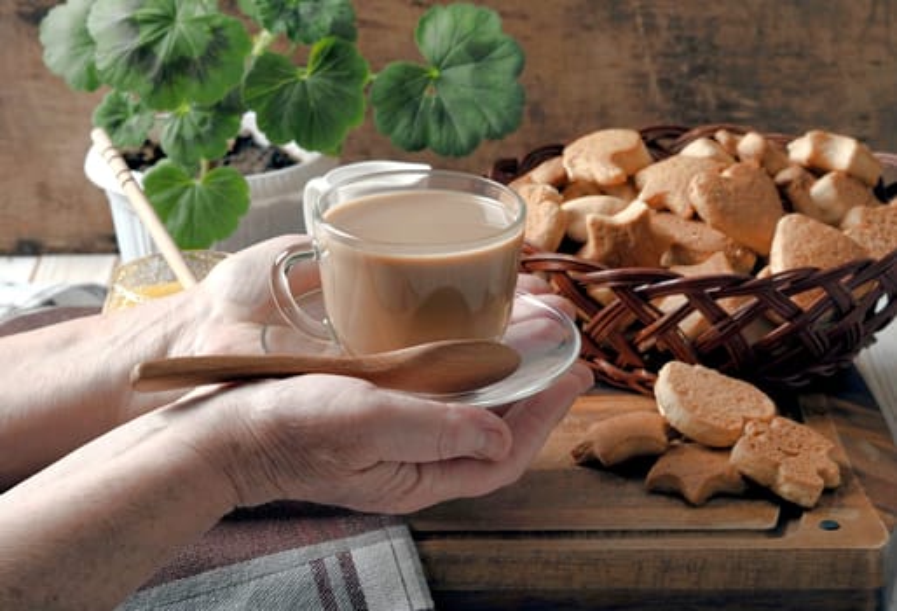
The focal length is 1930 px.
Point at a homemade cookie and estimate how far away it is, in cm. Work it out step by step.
Pixel: (709, 404)
Edge pixels: (655, 386), (768, 419)
Size in pixels = √((768 − 655)² + (419 − 386)²) = 118 px
Physical size ≈ 5.3 cm
Distance from the camera = focal length × physical size / size in pixels = 1930 × 5.3 / 118 = 86.7 cm
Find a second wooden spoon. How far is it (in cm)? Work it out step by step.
Pixel: (372, 369)
Edge pixels: (131, 372), (519, 362)
Size in pixels = √((519 − 131)² + (372 − 362)²) = 388 px
Physical size ≈ 15.4 cm
Distance from the camera = focal length × physical size / size in pixels = 1930 × 15.4 / 388 = 76.6 cm
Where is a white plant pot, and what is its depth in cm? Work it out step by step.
Pixel: (250, 229)
Edge pixels: (112, 212), (335, 166)
Size in pixels = √((335 − 112)² + (212 − 166)²) = 228 px
Physical size ≈ 13.1 cm
Distance from the camera = focal length × physical size / size in pixels = 1930 × 13.1 / 228 = 110.9 cm
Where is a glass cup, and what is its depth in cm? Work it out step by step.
Pixel: (407, 260)
Edge pixels: (273, 292), (522, 233)
Size in pixels = √((522 − 273)² + (292 − 233)²) = 256 px
Physical size ≈ 10.5 cm
Distance from the camera = focal length × physical size / size in pixels = 1930 × 10.5 / 256 = 79.2 cm
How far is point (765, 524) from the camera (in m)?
0.82
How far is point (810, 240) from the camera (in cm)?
92.3
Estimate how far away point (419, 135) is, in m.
1.08
